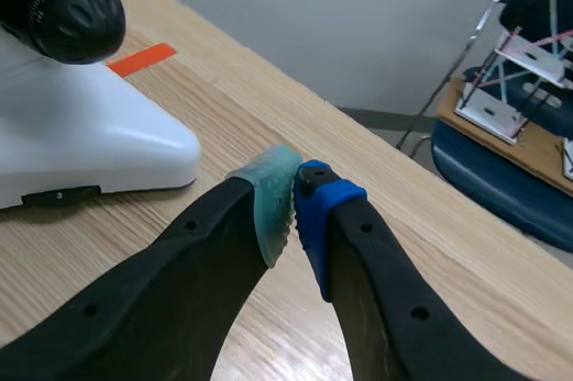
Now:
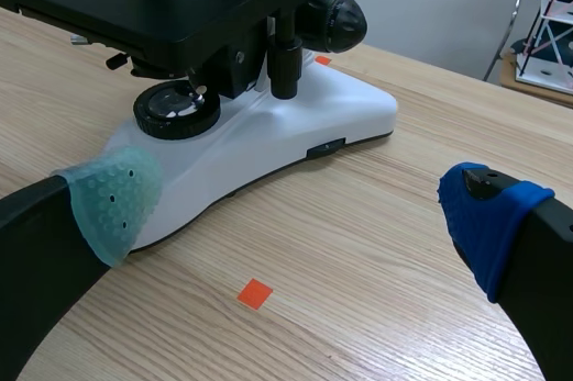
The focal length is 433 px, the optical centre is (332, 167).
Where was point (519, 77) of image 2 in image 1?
[459, 110]
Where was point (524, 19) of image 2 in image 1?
[483, 45]
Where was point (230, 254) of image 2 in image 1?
out of view
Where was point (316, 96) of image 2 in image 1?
[53, 118]
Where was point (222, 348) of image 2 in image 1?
out of view
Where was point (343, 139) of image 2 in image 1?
[95, 188]
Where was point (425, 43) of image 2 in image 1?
[379, 43]
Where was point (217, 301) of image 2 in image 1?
out of view
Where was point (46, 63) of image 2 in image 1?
out of view
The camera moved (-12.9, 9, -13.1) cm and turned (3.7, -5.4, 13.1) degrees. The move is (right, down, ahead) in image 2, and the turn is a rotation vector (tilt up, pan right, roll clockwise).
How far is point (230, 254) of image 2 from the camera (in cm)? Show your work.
Same point in image 1: out of view, so can't triangulate
Depth ≈ 33.7 cm
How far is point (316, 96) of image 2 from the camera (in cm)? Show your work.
Same point in image 1: (53, 118)
Lens distortion: small
Corrected for the turn = (53, 118) rotated by (-3.7, 5.4, -13.1) degrees = (107, 204)
Parallax in x = 107 - 316 = -209 px
Pixels from centre = 107 - 332 = -225 px
Depth = (focal length · move right - pixels from centre · move ahead) / parallax = (433 · (-12.9) - (-225) · (-13.1)) / (-209) = (-5585.7 - 2947.5) / (-209) = -8533.2 / (-209) = 40.8 cm
